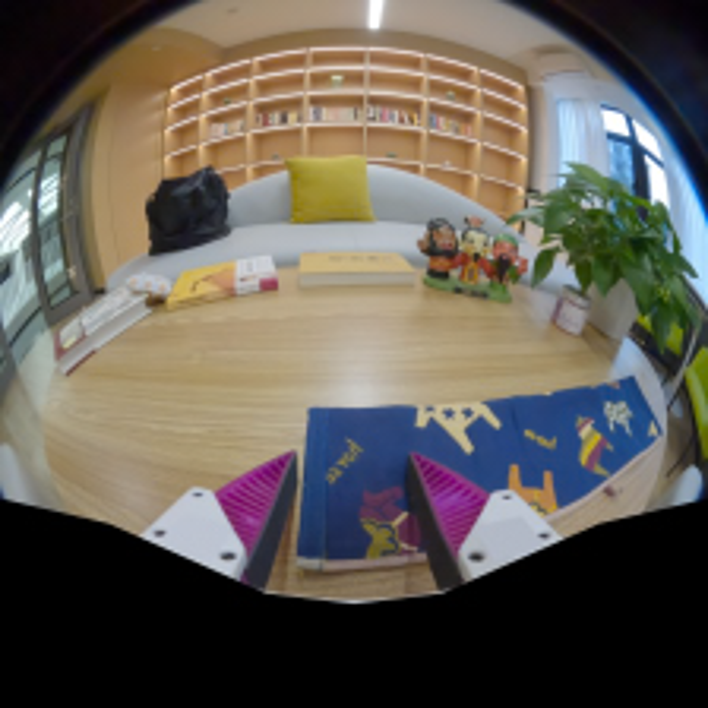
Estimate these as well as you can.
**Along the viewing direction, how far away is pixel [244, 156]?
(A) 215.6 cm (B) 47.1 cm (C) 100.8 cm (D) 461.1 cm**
A

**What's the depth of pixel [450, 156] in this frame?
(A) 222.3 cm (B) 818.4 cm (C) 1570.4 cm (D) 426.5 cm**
A

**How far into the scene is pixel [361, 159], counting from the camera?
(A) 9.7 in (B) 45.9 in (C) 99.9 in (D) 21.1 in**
B

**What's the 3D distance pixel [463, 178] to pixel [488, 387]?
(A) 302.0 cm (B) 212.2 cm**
A

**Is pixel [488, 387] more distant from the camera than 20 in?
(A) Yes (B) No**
B

